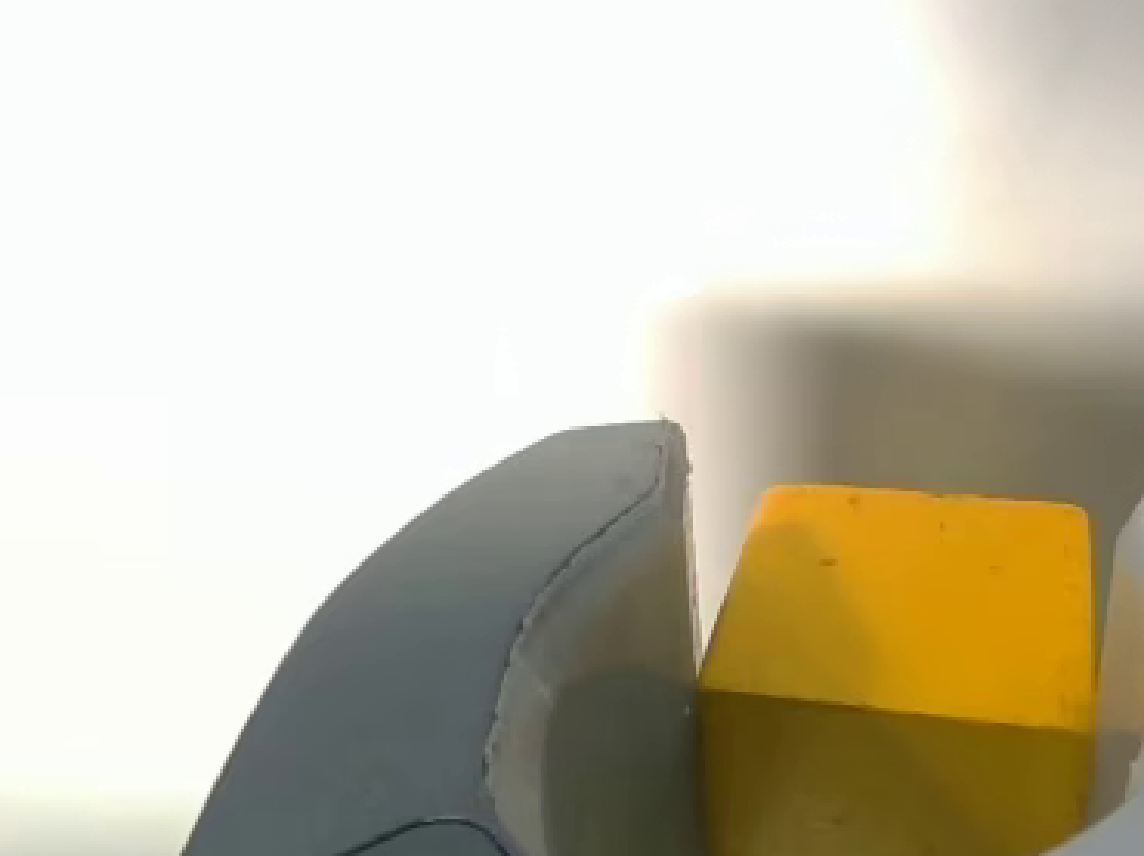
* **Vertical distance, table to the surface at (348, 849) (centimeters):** 12.8
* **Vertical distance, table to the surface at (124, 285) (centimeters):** 0.0
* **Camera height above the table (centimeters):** 17.4
